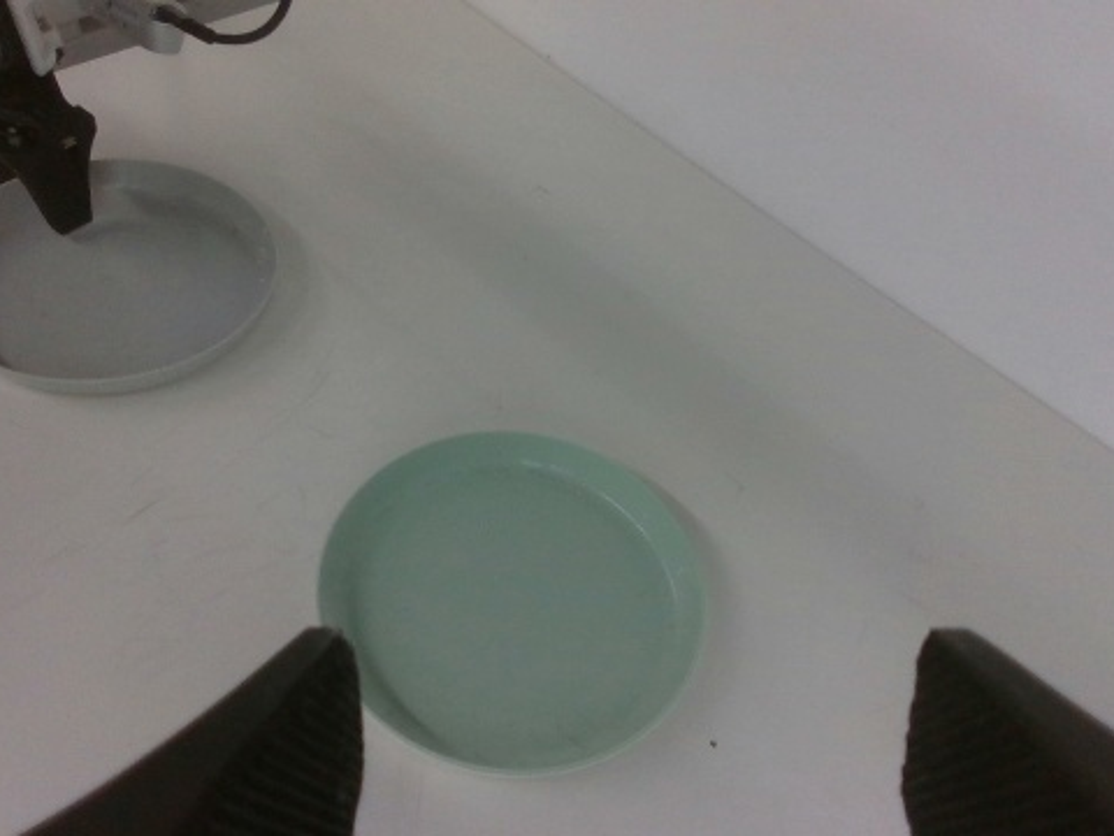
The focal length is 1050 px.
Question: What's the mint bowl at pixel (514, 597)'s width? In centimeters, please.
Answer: Approximately 18.7 centimeters

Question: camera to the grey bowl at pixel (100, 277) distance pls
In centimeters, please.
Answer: Approximately 62.3 centimeters

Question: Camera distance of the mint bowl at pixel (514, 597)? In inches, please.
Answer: Approximately 20.6 inches

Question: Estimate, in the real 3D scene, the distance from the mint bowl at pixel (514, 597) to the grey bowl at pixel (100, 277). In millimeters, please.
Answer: Approximately 320 millimeters

